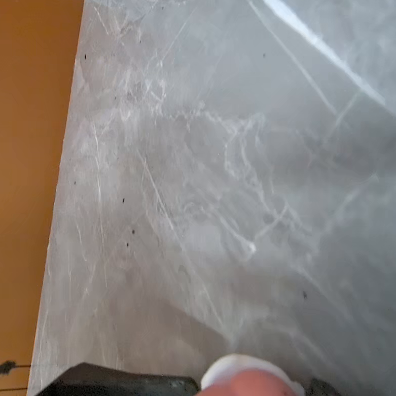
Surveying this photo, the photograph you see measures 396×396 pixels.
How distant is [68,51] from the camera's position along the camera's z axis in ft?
1.831

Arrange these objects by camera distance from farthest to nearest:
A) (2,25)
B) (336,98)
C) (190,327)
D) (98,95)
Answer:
1. (2,25)
2. (98,95)
3. (190,327)
4. (336,98)

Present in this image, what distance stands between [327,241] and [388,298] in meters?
0.024

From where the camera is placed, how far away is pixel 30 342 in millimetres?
527

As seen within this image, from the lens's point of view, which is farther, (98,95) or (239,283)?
(98,95)

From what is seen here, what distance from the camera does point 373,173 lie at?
0.113 m

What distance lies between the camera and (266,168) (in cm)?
14.9

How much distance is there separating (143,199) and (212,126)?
0.081 meters

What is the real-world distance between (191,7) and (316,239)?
170 mm

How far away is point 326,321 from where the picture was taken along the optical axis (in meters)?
0.117

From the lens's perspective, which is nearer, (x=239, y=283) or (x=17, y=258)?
(x=239, y=283)

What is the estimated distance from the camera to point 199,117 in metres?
0.198

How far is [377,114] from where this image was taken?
0.115 m

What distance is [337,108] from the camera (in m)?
0.127

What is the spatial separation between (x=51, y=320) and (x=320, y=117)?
16.14 inches

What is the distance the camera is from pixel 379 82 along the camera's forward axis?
0.116 meters

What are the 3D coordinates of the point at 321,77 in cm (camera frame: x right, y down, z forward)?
(4.4, -4.1, 13.4)

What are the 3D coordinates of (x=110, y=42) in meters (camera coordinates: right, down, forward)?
(-0.099, -0.160, 0.370)

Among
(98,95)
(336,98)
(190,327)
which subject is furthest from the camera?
(98,95)

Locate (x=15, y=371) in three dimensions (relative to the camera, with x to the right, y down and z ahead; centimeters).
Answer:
(-29.9, 26.6, 51.4)

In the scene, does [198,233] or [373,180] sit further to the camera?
[198,233]

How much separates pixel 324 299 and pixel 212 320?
59 mm

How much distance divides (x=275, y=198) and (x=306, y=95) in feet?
0.126
